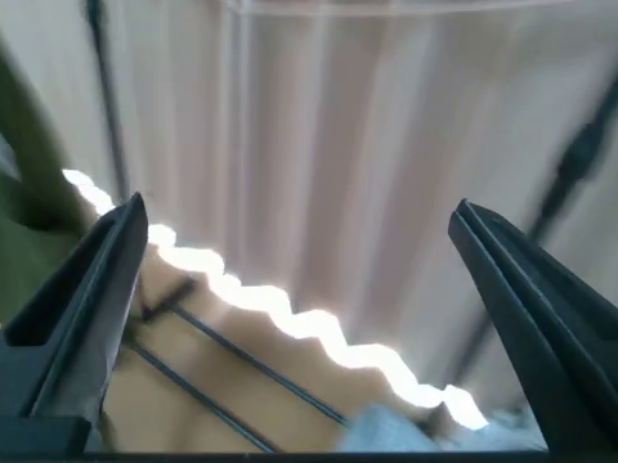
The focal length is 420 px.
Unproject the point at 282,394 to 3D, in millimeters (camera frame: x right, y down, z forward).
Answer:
(-61, 376, 959)

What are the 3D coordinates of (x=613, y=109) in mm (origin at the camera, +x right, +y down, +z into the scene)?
(264, -106, 385)

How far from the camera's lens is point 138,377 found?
957 millimetres

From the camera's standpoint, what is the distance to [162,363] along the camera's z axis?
0.992 metres

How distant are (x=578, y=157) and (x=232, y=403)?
82.1 centimetres

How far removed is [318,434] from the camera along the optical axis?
89.8 cm

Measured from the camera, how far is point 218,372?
98.9 cm

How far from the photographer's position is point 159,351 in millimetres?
1023

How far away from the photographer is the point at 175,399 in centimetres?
93.3

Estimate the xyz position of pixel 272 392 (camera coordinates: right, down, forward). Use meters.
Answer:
(-0.085, 0.374, 0.959)

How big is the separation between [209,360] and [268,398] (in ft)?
0.578

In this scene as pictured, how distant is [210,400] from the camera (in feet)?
3.086

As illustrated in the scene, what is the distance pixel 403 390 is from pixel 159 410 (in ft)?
1.972

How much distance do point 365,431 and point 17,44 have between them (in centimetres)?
129.6

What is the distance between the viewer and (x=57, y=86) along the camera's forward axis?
1.104m

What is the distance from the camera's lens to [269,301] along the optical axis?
1191 mm
